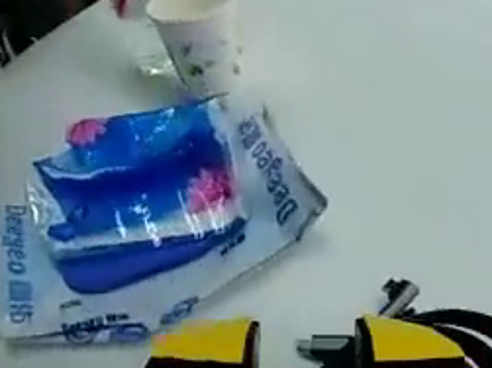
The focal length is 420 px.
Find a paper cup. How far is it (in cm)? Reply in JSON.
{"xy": [204, 69], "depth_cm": 29.6}
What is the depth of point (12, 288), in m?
0.196
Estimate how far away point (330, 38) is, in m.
0.370
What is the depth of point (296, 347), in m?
0.182
